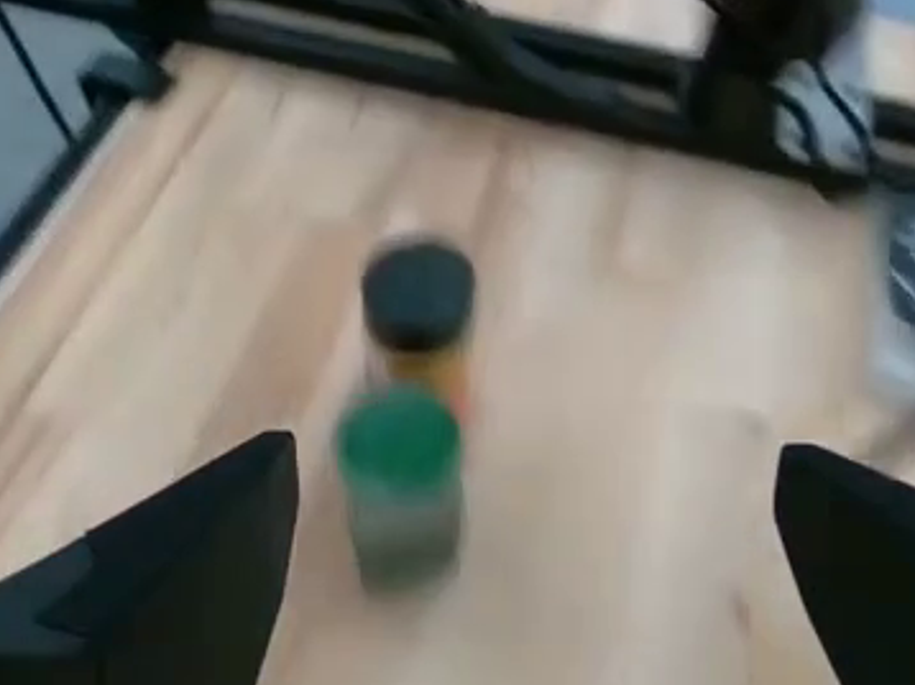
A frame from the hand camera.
How wide should I open the fingers to get around the green-lidded jar at pixel (399, 430)? Answer in millimeters. Reply in plain English.

To fit around the green-lidded jar at pixel (399, 430), the fingers should spread 38 millimeters.

I'd like to know the width of the lid at pixel (417, 277). Answer in millimeters. Reply in plain English.

The true width of the lid at pixel (417, 277) is 40 millimeters.

Find the distance between the green-lidded jar at pixel (399, 430) and the camera. Answer in millimeters. Reply in plain English.

The estimated depth of the green-lidded jar at pixel (399, 430) from the camera is 285 millimeters.

From this vantage point, how far off is the lid at pixel (417, 277)? Answer in millimeters. Reply in plain English.

From the look of it, the lid at pixel (417, 277) is 317 millimeters from the camera.

